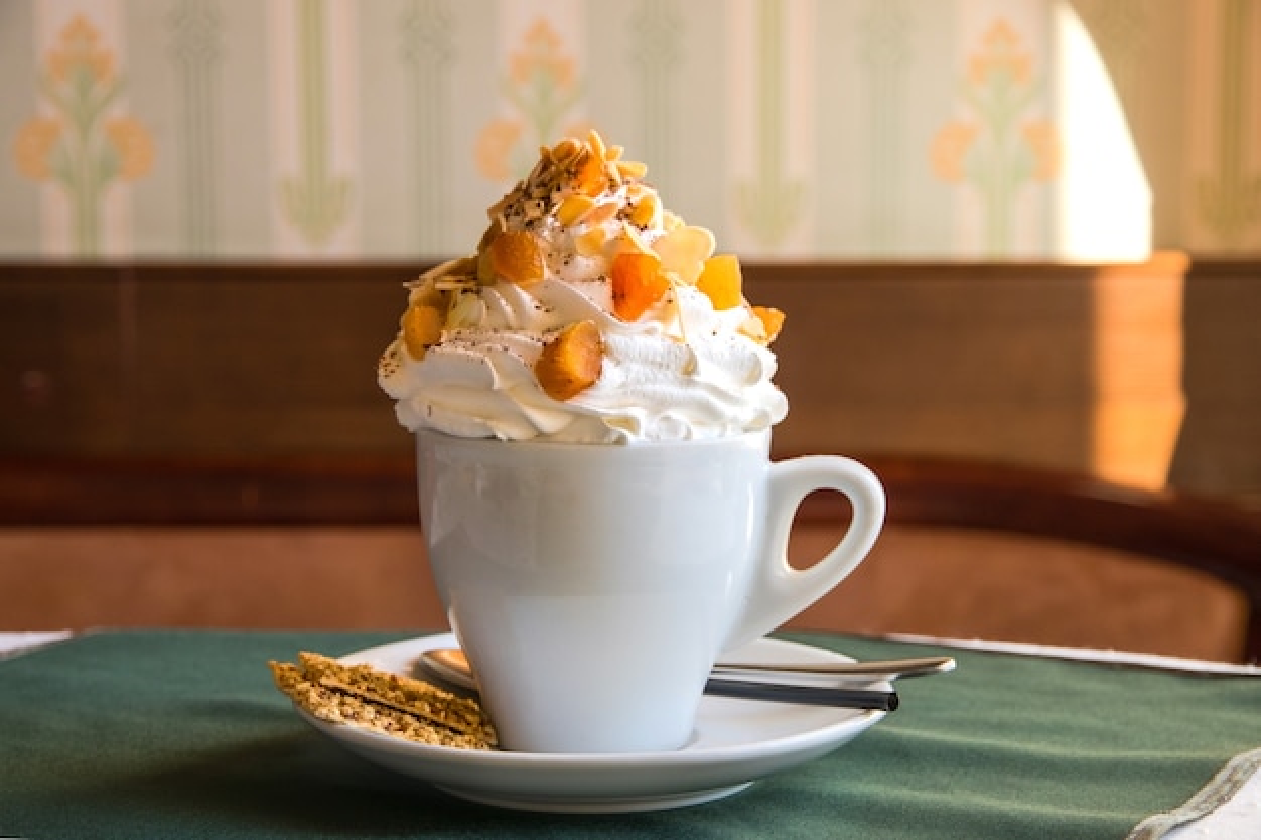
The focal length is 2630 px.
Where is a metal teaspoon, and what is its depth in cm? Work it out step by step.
Position in the image: (841, 671)
Opposite edges: (422, 663), (953, 667)
Span in pixels = sqrt((953 - 422)^2 + (667 - 663)^2) = 531 px
True span ≈ 14.7 cm
Distance = focal length * true span / span in pixels = 2630 * 14.7 / 531 = 72.8 cm
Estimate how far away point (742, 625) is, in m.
0.69
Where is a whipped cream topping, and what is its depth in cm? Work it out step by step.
Position in the image: (569, 287)
Opposite edges: (403, 319), (774, 327)
Span in pixels = sqrt((774 - 403)^2 + (327 - 319)^2) = 371 px
True span ≈ 9.2 cm
Distance = focal length * true span / span in pixels = 2630 * 9.2 / 371 = 65.2 cm
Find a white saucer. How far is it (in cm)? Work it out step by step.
Position in the image: (621, 774)
Opposite edges: (319, 730), (883, 714)
Span in pixels = sqrt((883 - 319)^2 + (730 - 714)^2) = 564 px
True span ≈ 13.2 cm
Distance = focal length * true span / span in pixels = 2630 * 13.2 / 564 = 61.6 cm
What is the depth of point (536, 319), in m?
0.65
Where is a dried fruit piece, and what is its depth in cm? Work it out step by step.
Position in the image: (571, 361)
Opposite edges: (546, 393), (595, 325)
Span in pixels = sqrt((595 - 546)^2 + (393 - 325)^2) = 84 px
True span ≈ 2.0 cm
Distance = focal length * true span / span in pixels = 2630 * 2.0 / 84 = 62.6 cm
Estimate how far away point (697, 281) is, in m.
0.67
